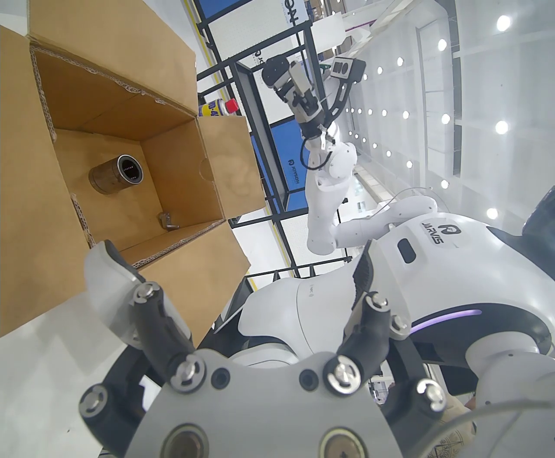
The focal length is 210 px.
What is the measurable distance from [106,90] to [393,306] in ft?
1.26

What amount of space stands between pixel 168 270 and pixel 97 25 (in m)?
0.29

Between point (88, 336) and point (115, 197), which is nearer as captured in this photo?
point (88, 336)

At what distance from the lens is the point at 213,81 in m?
2.45

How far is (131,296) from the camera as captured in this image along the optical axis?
0.09 meters

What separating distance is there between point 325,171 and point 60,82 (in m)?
0.47

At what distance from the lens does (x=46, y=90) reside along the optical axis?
213mm

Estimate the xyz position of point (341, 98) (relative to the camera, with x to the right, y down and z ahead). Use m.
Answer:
(0.158, -0.277, 0.420)

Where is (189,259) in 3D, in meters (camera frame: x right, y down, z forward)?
(-0.111, 0.040, 0.305)

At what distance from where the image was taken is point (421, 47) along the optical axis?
3.49 metres

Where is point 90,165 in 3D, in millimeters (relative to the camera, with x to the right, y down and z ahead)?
(-300, -114, 342)

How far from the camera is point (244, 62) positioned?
8.415 feet

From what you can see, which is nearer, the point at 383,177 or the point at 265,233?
the point at 265,233

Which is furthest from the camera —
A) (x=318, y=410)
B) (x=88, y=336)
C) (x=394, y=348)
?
(x=88, y=336)

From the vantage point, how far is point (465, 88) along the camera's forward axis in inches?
117.40

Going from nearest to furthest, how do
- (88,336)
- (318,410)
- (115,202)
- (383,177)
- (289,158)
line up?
1. (318,410)
2. (88,336)
3. (115,202)
4. (289,158)
5. (383,177)

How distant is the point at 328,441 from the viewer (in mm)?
45

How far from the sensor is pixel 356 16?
142.83 inches

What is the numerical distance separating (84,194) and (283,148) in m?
3.09

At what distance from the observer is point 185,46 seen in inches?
14.18

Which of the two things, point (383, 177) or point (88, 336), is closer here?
point (88, 336)

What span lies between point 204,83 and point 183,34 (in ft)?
1.68

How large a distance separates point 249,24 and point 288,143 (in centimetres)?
149.4
